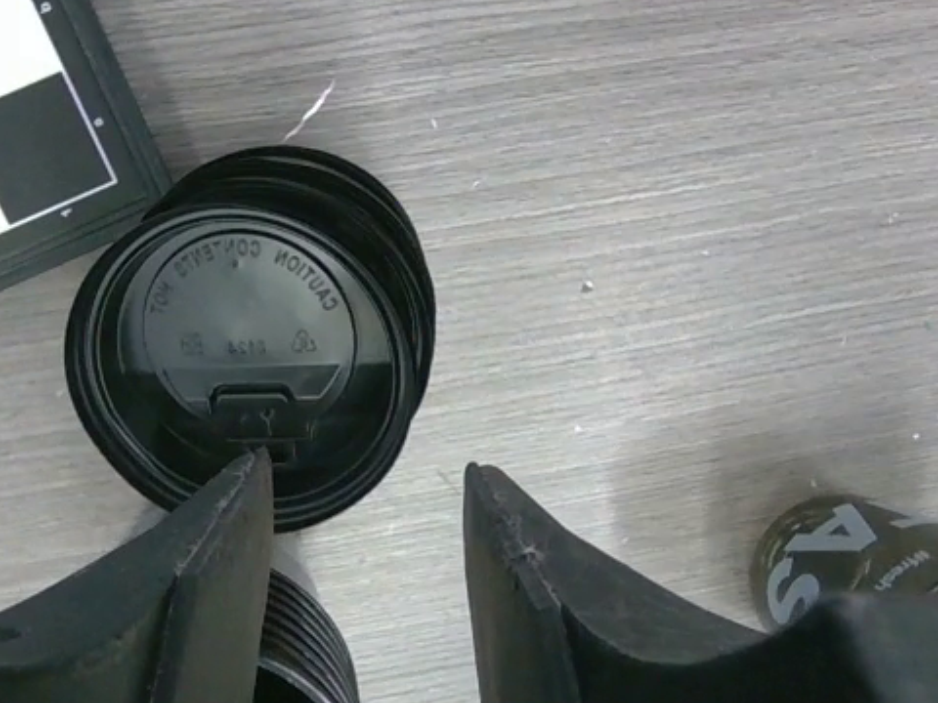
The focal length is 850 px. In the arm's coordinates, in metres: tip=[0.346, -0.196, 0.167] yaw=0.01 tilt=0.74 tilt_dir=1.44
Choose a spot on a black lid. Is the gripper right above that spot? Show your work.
Black lid: pixel (255, 309)
Going straight down, the gripper lands at: (333, 403)
Error right in the picture ~ -0.020 m
Error up in the picture ~ 0.025 m
Picture right, in the arm's axes = (cos(yaw), sin(yaw)) = (cos(0.01), sin(0.01)) = (1.000, 0.010)
Picture up, in the arm's axes = (-sin(yaw), cos(yaw)) = (-0.010, 1.000)
Move = error right * picture right + error up * picture up = -0.020 * (1.000, 0.010) + 0.025 * (-0.010, 1.000) = (-0.020, 0.025) m
Target = tip + move = (0.346, -0.196) + (-0.020, 0.025) = (0.326, -0.171) m
Distance to move = sqrt((-0.020)**2 + 0.025**2) = 0.032 m
Lined up (within 0.02 m)? 0.032 >= 0.02, so no
